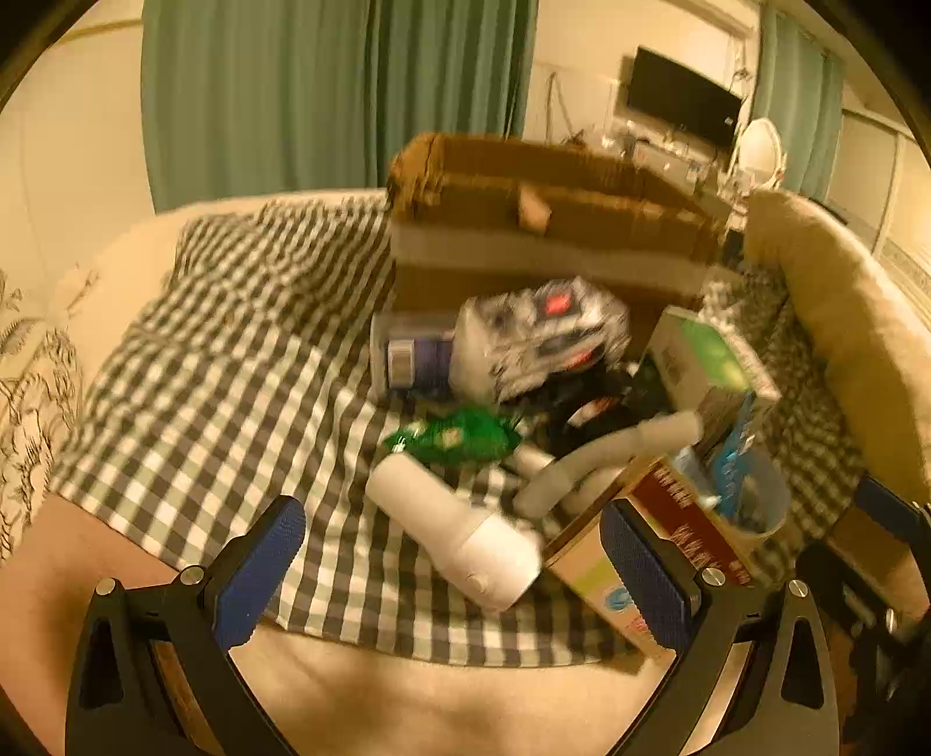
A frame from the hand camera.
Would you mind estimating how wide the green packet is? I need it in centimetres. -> 3.0
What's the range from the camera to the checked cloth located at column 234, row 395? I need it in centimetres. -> 19.5
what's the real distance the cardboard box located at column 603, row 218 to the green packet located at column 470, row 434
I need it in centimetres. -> 16.4
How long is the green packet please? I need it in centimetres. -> 8.1
